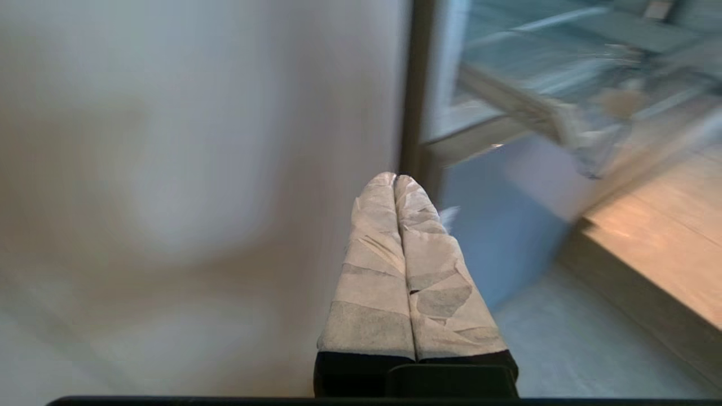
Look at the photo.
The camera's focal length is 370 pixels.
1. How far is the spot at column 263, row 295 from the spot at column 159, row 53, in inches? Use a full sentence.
The actual distance between the spot at column 263, row 295 and the spot at column 159, row 53 is close to 16.9 inches.
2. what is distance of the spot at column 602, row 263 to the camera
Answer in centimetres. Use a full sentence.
In camera coordinates, the spot at column 602, row 263 has a depth of 140.5 centimetres.
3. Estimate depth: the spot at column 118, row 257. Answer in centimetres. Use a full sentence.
The distance between the lens and the spot at column 118, row 257 is 43.8 centimetres.
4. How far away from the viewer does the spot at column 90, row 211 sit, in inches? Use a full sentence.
The camera sees the spot at column 90, row 211 at a depth of 15.2 inches.
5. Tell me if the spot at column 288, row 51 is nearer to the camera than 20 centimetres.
Nope.
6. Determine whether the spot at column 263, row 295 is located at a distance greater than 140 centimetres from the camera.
Nope.
